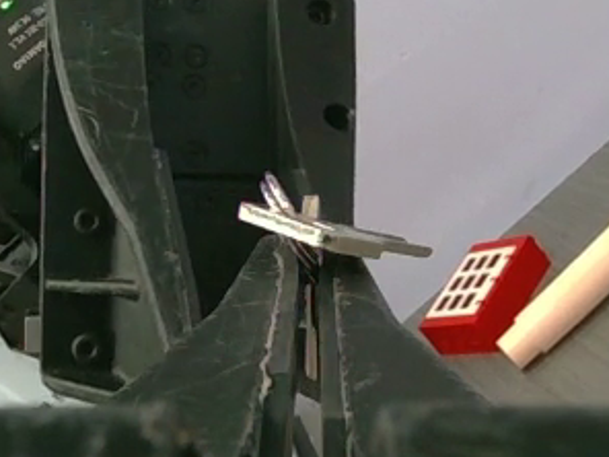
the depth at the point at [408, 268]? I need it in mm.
860 mm.
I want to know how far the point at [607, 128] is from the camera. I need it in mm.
877 mm.
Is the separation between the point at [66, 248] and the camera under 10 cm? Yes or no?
No.
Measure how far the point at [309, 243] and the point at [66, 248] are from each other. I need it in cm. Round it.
9 cm.
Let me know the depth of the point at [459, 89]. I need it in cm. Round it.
84 cm.
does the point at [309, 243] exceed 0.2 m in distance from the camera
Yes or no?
No.
